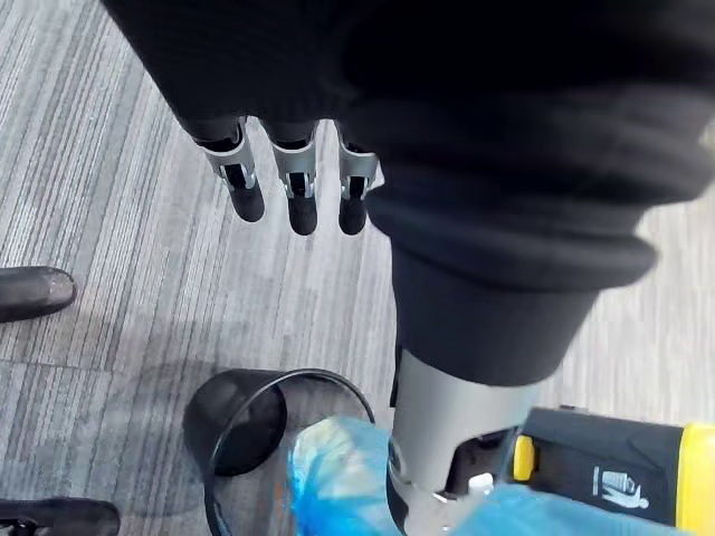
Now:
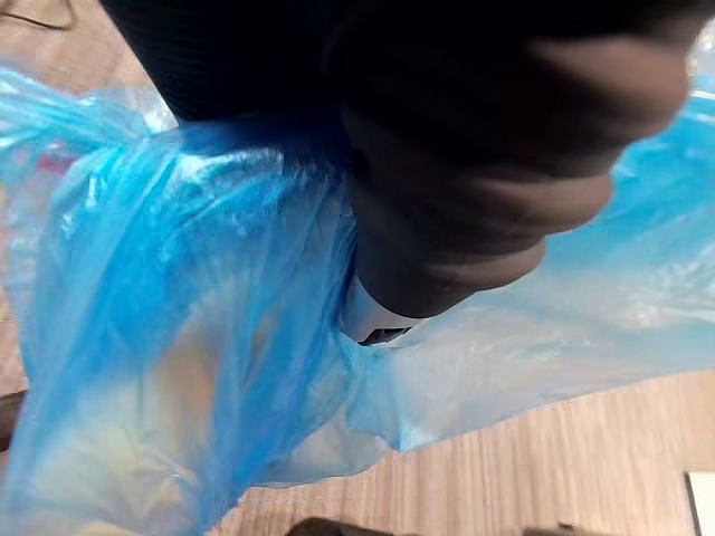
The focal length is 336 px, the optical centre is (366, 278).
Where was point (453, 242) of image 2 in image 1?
on the gripper
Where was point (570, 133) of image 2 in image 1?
on the gripper
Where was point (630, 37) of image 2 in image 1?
on the gripper
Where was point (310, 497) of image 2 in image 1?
[235, 344]
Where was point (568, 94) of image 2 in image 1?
on the gripper
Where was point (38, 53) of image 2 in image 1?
out of view
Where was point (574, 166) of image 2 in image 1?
on the gripper
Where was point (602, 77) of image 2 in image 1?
moved
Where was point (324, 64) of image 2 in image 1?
on the gripper
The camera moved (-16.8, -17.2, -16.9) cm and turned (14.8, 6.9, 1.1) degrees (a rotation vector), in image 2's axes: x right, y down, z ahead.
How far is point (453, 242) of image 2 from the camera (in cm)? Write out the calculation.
Same point in image 1: it moves with the camera, so can't triangulate
Depth by eye ≈ 7.2 cm
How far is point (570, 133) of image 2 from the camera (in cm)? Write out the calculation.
Same point in image 1: it moves with the camera, so can't triangulate
Depth by eye ≈ 4.9 cm
